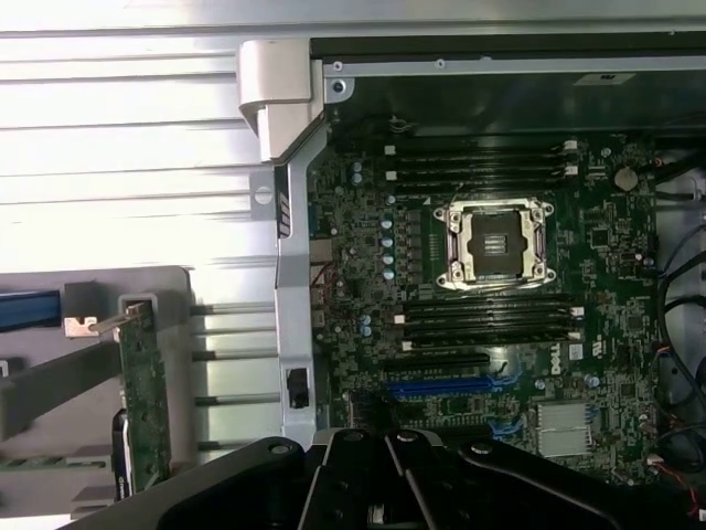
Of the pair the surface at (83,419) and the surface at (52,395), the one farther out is the surface at (83,419).
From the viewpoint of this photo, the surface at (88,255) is 37.0 cm away.
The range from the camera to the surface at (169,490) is 8.3 cm.
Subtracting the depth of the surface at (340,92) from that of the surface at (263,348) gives 16.8 cm.
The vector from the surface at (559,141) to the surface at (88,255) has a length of 40.9 cm.
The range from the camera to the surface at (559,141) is 35.6 cm.
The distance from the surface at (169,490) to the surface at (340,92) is 18.3 cm.
